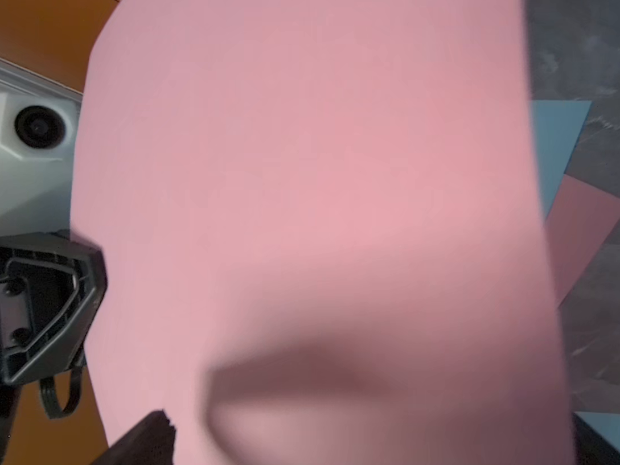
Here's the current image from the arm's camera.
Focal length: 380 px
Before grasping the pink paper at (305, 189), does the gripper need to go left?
Yep.
